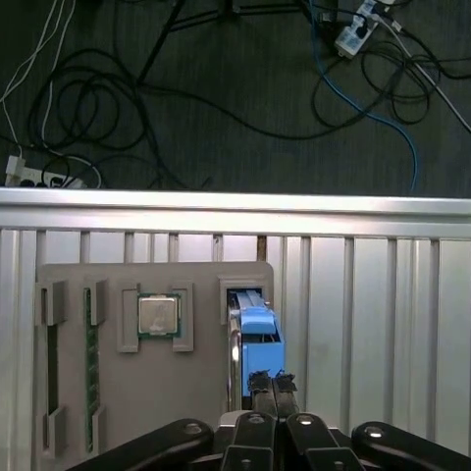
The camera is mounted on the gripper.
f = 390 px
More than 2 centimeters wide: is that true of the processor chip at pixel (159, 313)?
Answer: Yes
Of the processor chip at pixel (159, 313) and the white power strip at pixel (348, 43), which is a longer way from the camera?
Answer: The white power strip
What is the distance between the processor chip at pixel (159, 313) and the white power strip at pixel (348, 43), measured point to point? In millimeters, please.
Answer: Approx. 1141 millimeters
